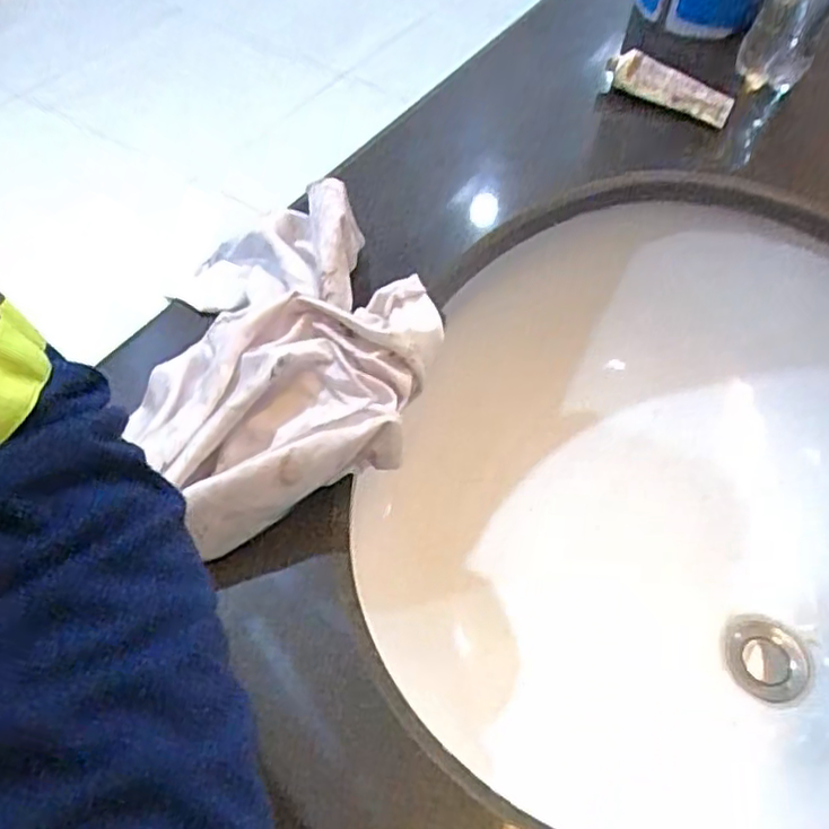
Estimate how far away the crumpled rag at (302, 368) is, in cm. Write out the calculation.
Opposite edges: (146, 460), (423, 284)
Real span ≈ 16.8 cm
Span in pixels = √((423 - 146)² + (460 - 284)²) = 328 px
Focal length ≈ 730 px
Depth = focal length × real span / span in pixels = 730 × 16.8 / 328 = 37.4 cm
